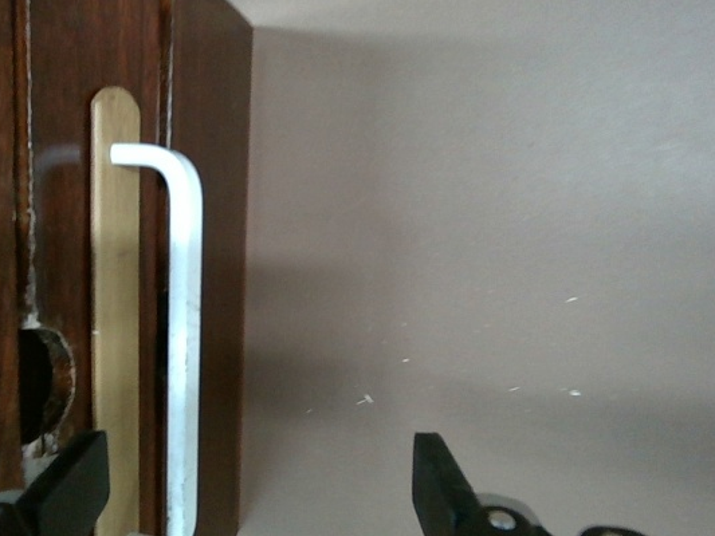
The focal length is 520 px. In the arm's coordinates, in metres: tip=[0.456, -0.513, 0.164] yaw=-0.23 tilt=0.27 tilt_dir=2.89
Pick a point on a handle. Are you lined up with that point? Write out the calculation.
Handle: pixel (181, 339)
Spot straight below the gripper: (349, 338)
Gap right in the image ≈ -0.038 m
Gap up in the image ≈ 0.031 m
Image right, in the arm's axes = (cos(yaw), sin(yaw)) = (cos(-0.23), sin(-0.23)) = (0.974, -0.228)
Image up, in the arm's axes = (-sin(yaw), cos(yaw)) = (0.228, 0.974)
Move = gap right × image right + gap up × image up = -0.038 × (0.974, -0.228) + 0.031 × (0.228, 0.974) = (-0.030, 0.039) m
Goal = tip + move = (0.456, -0.513) + (-0.030, 0.039) = (0.426, -0.474) m
Length of the move = √((-0.030)² + 0.039²) = 0.049 m
Lined up (within 0.02 m)? 0.049 ≥ 0.02, so no
